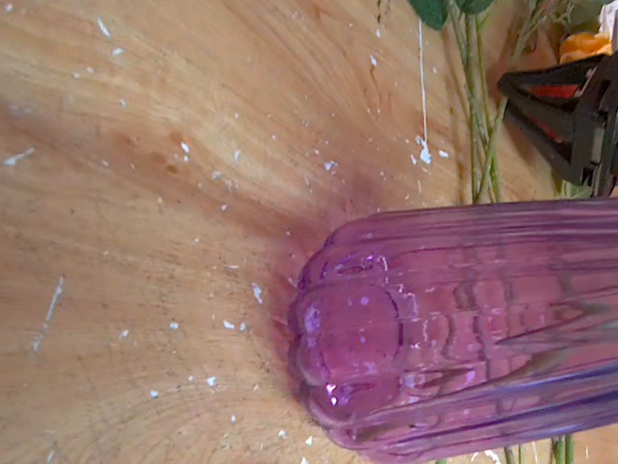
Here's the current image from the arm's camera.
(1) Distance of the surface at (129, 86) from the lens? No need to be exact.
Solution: 22 cm
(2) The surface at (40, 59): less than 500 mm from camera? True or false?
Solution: true
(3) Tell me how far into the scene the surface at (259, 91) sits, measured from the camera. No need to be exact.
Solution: 26 cm
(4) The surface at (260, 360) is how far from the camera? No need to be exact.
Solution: 23 cm
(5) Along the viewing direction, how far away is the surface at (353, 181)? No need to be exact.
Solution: 29 cm
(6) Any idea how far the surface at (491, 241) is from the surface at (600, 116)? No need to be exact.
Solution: 19 cm
